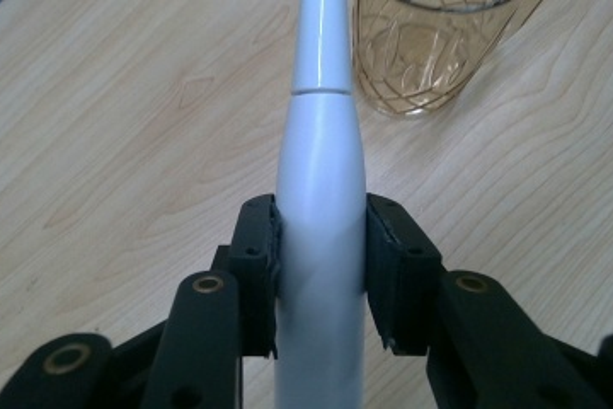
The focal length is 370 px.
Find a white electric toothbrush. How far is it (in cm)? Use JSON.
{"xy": [322, 179], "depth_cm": 8.8}
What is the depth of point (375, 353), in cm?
20.8
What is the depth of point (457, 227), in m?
0.215
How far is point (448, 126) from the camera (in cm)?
22.7
